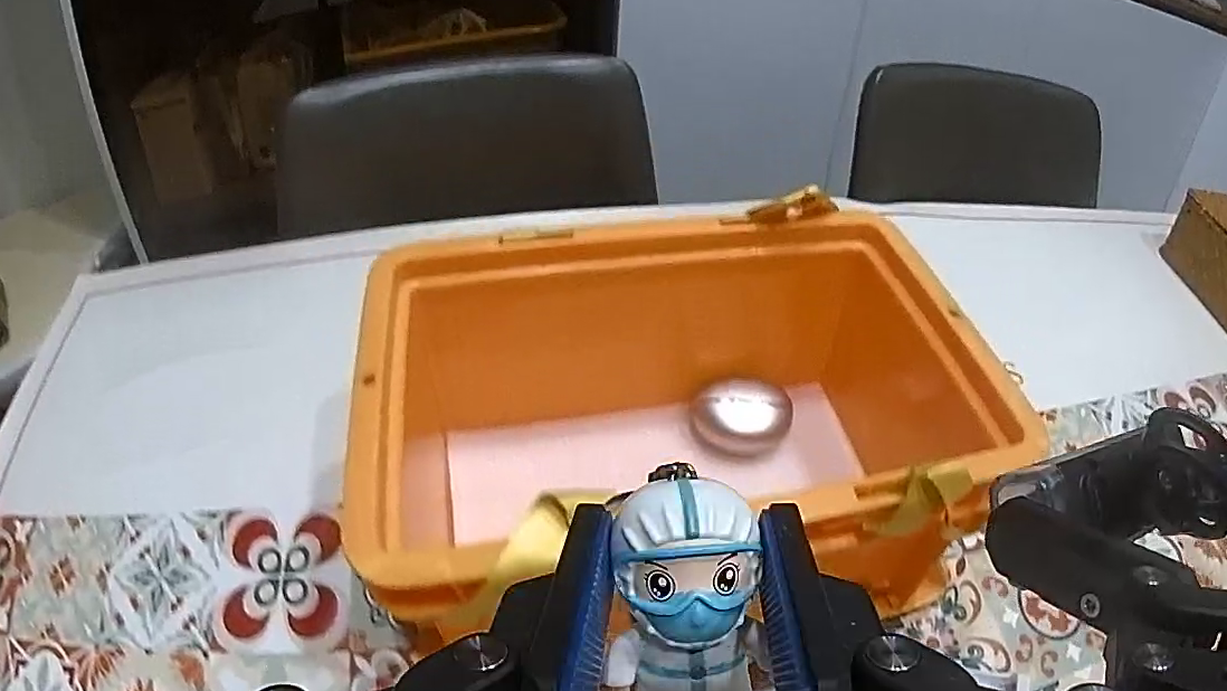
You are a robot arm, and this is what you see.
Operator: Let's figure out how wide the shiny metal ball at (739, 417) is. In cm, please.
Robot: 6.2cm
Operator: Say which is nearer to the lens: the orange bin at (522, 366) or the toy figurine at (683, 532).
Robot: The toy figurine
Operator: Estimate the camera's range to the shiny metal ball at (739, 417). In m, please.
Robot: 0.420m
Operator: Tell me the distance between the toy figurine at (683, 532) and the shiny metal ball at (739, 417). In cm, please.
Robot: 31.6cm
